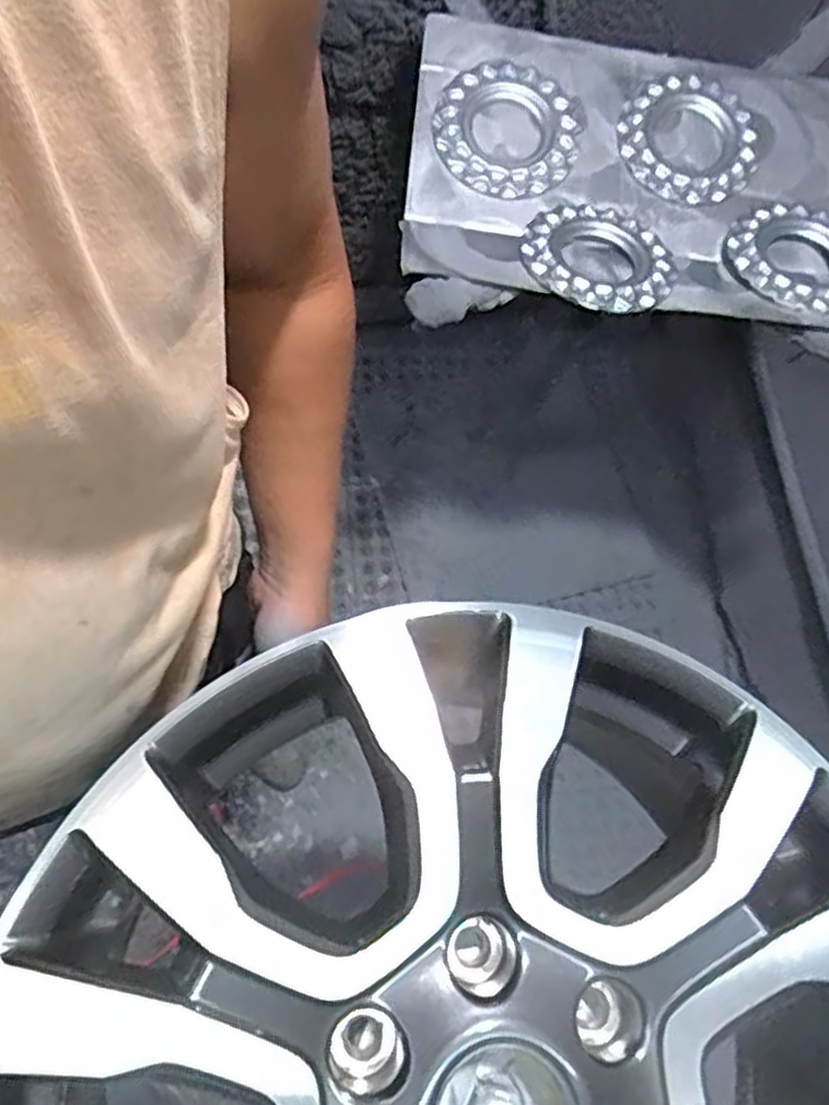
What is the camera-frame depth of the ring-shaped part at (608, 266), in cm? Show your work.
Edges: (526, 226), (669, 292)
True size across the line of sight ≈ 16.9 cm
Size in pixels = sqrt((669 - 526)^2 + (292 - 226)^2) = 157 px
Focal length ≈ 760 px
Depth = focal length * true size / size in pixels = 760 * 16.9 / 157 = 81.8 cm
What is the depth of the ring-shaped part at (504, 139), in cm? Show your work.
Edges: (431, 127), (585, 127)
True size across the line of sight ≈ 17.5 cm
Size in pixels = 585 - 431 = 154 px
Depth = focal length * true size / size in pixels = 760 * 17.5 / 154 = 86.4 cm
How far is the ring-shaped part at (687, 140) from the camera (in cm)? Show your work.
Edges: (616, 138), (759, 138)
True size across the line of sight ≈ 16.8 cm
Size in pixels = 759 - 616 = 143 px
Depth = focal length * true size / size in pixels = 760 * 16.8 / 143 = 89.3 cm
